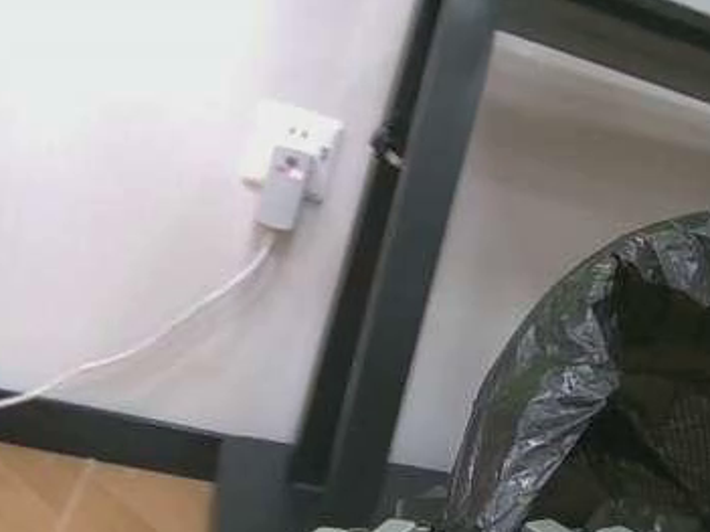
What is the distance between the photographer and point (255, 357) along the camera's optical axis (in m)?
0.900

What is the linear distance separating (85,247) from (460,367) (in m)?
0.429

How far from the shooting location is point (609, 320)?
0.190 m

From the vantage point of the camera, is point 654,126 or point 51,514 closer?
point 51,514

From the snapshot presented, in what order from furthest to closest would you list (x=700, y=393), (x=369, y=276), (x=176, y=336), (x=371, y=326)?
1. (x=176, y=336)
2. (x=369, y=276)
3. (x=371, y=326)
4. (x=700, y=393)

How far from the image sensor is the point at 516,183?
0.873 meters

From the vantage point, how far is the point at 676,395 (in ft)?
0.785

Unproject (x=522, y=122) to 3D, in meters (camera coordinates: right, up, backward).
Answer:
(0.182, 0.154, -0.859)

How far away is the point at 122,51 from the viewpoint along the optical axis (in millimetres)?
818

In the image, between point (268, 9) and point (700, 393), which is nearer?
point (700, 393)

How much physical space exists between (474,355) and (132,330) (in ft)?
1.255

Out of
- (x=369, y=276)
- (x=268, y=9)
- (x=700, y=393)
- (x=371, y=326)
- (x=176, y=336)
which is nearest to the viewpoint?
(x=700, y=393)

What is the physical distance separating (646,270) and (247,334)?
726 millimetres

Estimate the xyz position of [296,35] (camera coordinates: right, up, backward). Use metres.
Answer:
(-0.057, 0.230, -0.825)

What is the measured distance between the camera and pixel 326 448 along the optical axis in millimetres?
783

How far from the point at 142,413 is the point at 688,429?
0.755m

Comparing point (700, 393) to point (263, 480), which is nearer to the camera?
point (700, 393)

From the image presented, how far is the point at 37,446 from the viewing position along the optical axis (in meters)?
0.897

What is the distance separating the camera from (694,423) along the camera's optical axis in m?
0.243

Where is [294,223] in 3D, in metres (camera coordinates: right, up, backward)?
(-0.061, 0.042, -0.828)

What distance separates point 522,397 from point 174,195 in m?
0.718

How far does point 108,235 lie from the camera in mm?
858
